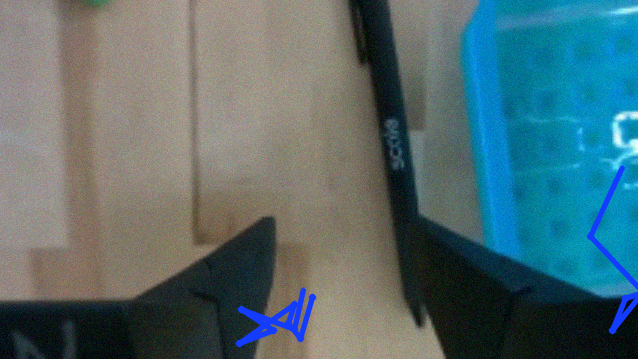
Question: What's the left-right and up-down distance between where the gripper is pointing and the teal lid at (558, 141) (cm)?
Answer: right by 8.7 centimeters, up by 2.5 centimeters

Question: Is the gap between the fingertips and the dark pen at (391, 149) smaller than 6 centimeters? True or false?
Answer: true

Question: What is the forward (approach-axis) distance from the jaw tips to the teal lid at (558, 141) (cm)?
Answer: around 3.1 centimeters

